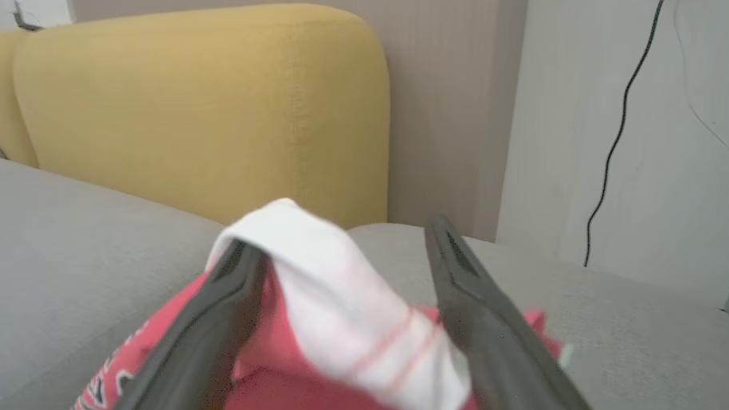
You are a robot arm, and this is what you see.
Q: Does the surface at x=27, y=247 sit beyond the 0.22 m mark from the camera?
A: yes
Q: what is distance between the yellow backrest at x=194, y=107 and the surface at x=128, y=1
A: roughly 0.807 m
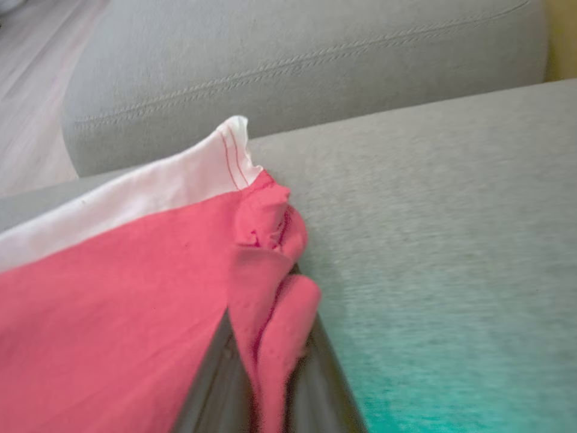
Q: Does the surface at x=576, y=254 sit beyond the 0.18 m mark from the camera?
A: no
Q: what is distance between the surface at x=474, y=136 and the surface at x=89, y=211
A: roughly 0.188 m
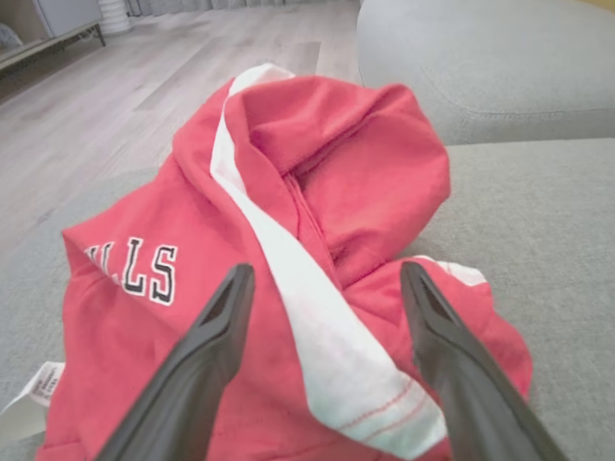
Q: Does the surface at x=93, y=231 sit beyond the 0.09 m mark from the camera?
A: yes
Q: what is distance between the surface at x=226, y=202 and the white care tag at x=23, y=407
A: roughly 0.131 m
